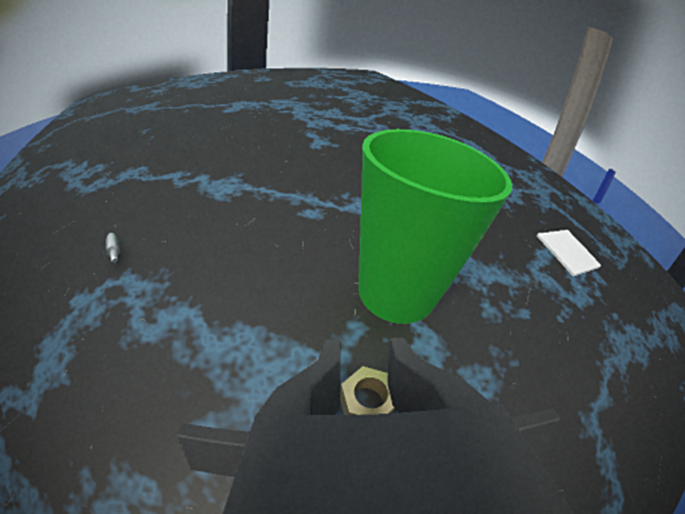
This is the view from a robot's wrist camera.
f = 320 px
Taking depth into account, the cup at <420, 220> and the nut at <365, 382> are eighty-four millimetres apart.
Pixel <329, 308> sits one hundred ninety-four millimetres from the camera.
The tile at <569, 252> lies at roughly two hundred sixty-seven millimetres from the camera.
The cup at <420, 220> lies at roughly one hundred twenty-nine millimetres from the camera.
